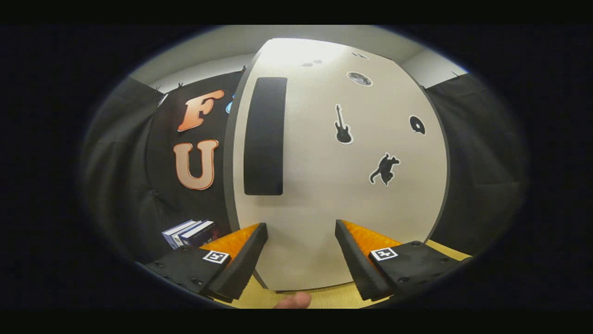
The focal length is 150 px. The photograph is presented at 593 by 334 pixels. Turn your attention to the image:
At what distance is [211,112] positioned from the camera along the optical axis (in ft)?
2.247

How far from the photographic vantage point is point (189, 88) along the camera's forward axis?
0.681 m

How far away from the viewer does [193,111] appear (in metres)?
0.677

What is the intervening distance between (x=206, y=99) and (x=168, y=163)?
50.4cm

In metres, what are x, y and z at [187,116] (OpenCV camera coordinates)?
(-0.680, -0.396, 0.674)

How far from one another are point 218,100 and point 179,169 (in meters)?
0.507

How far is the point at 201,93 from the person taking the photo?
685mm

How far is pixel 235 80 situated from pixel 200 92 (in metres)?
0.246

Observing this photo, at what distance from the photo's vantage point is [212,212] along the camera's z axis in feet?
2.308

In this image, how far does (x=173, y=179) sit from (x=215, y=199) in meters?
0.333

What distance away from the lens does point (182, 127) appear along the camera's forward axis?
673mm

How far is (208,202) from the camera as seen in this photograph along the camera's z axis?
701 millimetres

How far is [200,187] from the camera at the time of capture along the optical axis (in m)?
0.695

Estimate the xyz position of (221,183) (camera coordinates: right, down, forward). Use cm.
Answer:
(-39.3, 6.3, 69.8)

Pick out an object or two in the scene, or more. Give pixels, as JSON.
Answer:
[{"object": "guitar", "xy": [342, 130]}, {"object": "pale wooden table", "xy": [333, 296]}, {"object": "cat", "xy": [384, 169]}, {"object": "tall black handle", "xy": [264, 134]}, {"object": "white cabinet", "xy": [333, 186]}]
